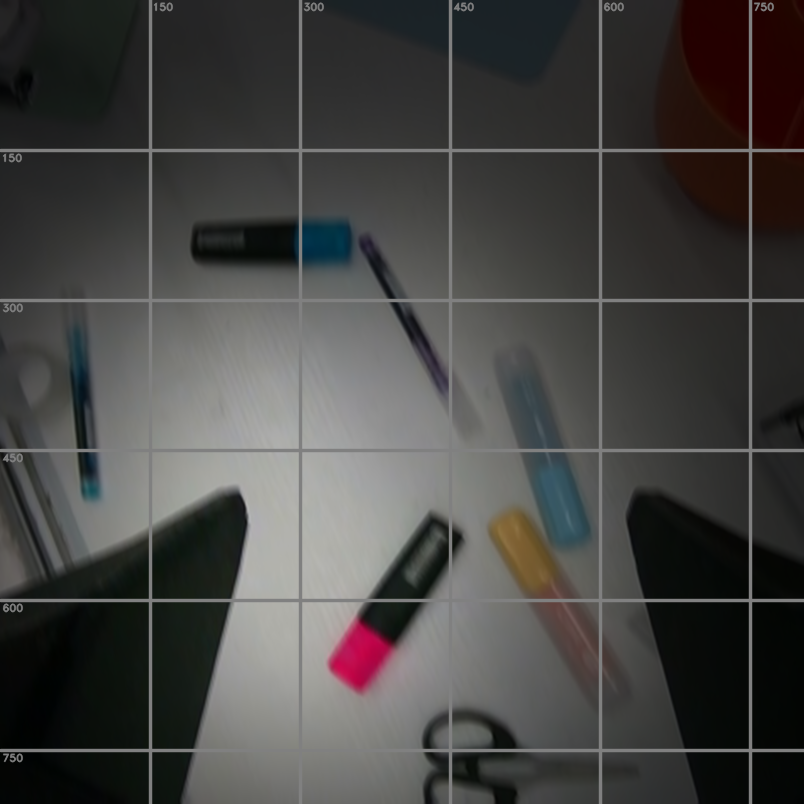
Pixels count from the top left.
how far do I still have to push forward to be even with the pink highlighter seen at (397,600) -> about 3 inches
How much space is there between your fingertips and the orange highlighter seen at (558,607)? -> about 9 inches
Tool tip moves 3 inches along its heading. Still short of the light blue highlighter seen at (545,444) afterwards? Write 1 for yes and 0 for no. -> 1
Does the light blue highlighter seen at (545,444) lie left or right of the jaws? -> right
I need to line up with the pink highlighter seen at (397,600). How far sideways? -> left: 1 inch
